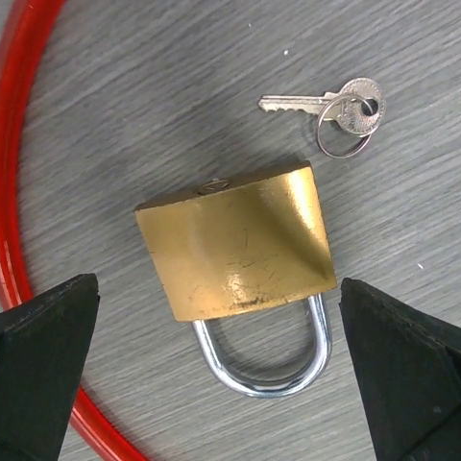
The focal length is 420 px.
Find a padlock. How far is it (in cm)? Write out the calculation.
Location: (235, 235)
Endpoints: (170, 305), (333, 269)
Size in pixels = √((333 − 170)² + (305 − 269)²) = 167 px
Real size ≈ 6.5 cm
Depth = focal length × real size ÷ size in pixels = 420 × 6.5 ÷ 167 = 16.3 cm
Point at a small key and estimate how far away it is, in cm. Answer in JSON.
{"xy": [356, 115], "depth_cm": 14.9}
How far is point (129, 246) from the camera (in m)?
0.174
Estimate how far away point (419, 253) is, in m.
0.167
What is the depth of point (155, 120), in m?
0.155
